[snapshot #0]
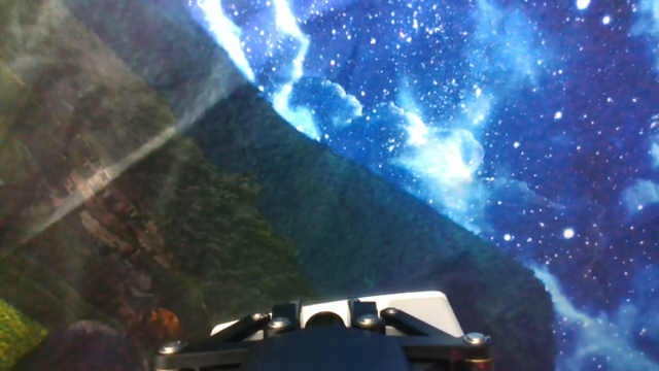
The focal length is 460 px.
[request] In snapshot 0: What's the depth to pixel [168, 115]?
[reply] Approximately 28 centimeters.
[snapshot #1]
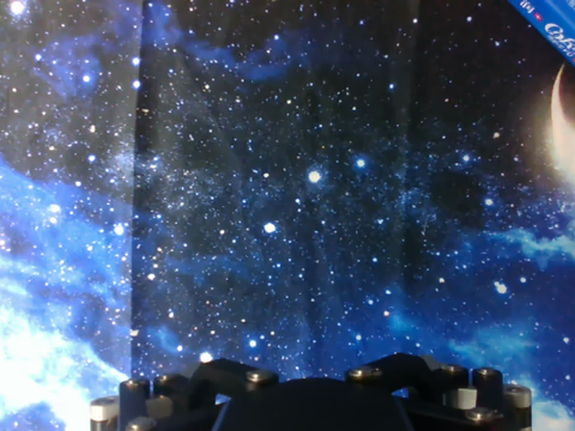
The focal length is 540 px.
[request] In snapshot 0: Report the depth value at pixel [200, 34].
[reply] Approximately 27 centimeters.
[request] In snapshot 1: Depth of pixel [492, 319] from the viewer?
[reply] Approximately 42 centimeters.
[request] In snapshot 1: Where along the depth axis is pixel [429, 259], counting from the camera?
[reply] Approximately 43 centimeters.
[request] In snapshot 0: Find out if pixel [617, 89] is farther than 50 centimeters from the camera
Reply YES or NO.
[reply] NO.
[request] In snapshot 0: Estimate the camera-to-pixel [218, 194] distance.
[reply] Approximately 30 centimeters.
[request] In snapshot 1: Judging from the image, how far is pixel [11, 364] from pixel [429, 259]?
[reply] Approximately 34 centimeters.
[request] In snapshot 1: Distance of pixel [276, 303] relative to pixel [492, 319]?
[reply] Approximately 17 centimeters.
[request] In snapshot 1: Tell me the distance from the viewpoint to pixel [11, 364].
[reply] Approximately 44 centimeters.
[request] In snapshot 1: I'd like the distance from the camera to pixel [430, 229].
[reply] Approximately 43 centimeters.
